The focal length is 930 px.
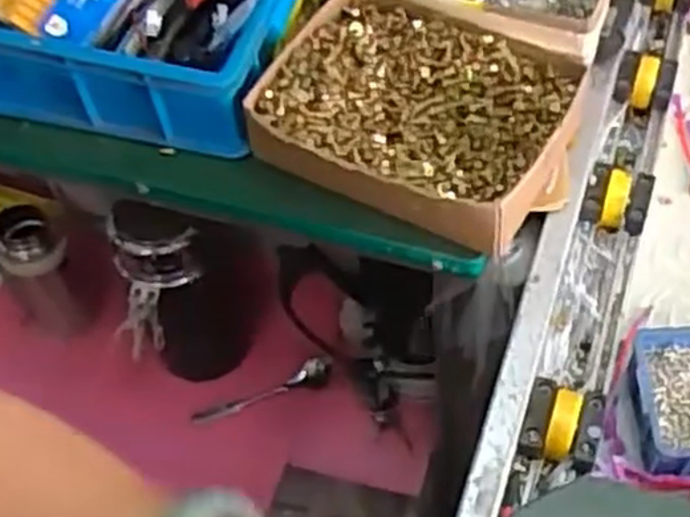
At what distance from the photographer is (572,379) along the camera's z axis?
2.094ft

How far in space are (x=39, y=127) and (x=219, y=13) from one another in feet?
0.537

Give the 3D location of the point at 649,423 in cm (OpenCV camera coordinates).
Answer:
(20.8, 11.4, 61.2)

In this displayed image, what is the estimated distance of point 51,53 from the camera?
0.678m

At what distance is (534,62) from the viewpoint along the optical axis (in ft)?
2.300

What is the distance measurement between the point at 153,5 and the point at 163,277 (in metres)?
0.272

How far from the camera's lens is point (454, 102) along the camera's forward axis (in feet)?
2.311

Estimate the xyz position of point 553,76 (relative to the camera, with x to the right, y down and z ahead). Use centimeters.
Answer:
(16.0, -13.9, 69.1)

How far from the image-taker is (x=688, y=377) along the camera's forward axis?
63.0 centimetres

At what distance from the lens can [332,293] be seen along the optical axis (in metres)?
1.003

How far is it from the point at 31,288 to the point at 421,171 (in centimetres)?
57.5

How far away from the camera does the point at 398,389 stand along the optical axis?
1.001 metres

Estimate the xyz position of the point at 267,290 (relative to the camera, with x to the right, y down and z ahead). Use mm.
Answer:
(-79, 35, 1031)

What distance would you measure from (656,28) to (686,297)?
0.308 metres

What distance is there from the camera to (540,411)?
60.5cm

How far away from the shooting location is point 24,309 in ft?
3.492
